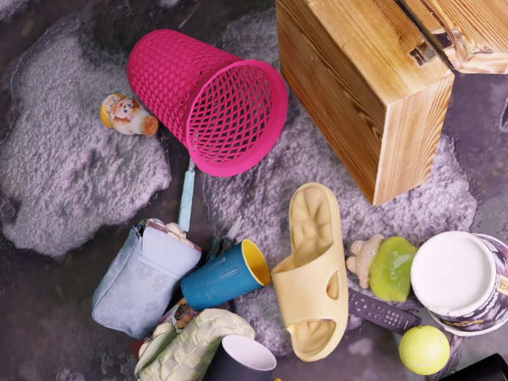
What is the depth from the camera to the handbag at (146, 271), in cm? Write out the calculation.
Opposite edges: (166, 227), (103, 326)
Real size across the view ~ 18.9 cm
Size in the image = sqrt((166 - 103)**2 + (326 - 227)**2) = 117 px
Focal length ~ 670 px
Distance = focal length * real size / size in the image = 670 * 18.9 / 117 = 108.2 cm
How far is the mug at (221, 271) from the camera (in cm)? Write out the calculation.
Opposite edges: (182, 295), (264, 258)
Real size across the view ~ 13.7 cm
Size in the image = sqrt((264 - 182)**2 + (295 - 258)**2) = 90 px
Distance = focal length * real size / size in the image = 670 * 13.7 / 90 = 102.0 cm
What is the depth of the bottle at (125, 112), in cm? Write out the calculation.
Opposite edges: (101, 104), (157, 130)
Real size across the view ~ 10.9 cm
Size in the image = sqrt((157 - 101)**2 + (130 - 104)**2) = 62 px
Distance = focal length * real size / size in the image = 670 * 10.9 / 62 = 117.8 cm
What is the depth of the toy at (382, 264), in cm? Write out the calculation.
Opposite edges: (346, 264), (411, 264)
Real size across the view ~ 9.1 cm
Size in the image = 411 - 346 = 65 px
Distance = focal length * real size / size in the image = 670 * 9.1 / 65 = 93.8 cm
